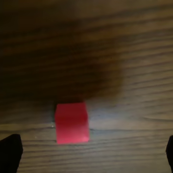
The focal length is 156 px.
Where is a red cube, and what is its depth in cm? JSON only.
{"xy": [72, 123], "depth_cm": 12.1}
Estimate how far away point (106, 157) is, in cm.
16.3
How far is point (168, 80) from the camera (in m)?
0.156
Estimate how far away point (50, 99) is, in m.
0.143
